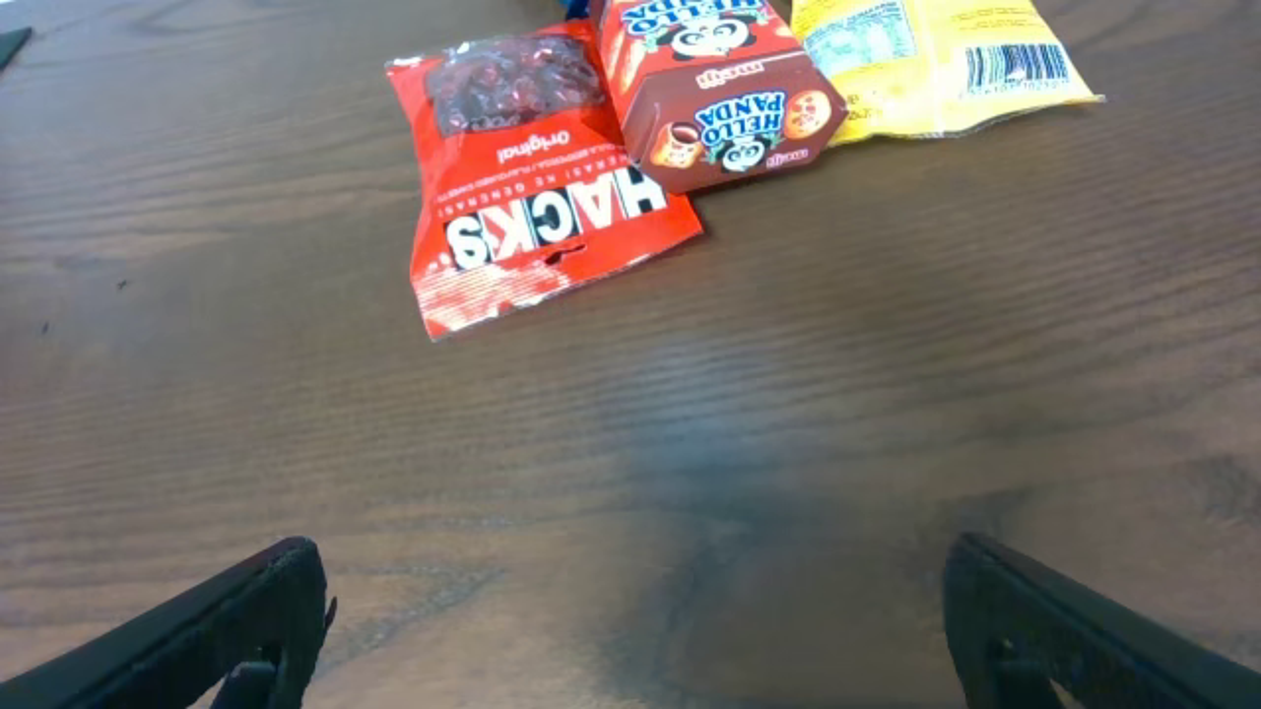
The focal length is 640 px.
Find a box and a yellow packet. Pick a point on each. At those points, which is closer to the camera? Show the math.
Box: pixel (730, 107), depth ≈ 23.3 cm
Yellow packet: pixel (938, 65), depth ≈ 26.1 cm
Depths: 23.3 < 26.1
Closer to the camera: box
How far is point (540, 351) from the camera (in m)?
0.24
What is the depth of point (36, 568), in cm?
22.9
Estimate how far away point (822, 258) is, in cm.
24.2
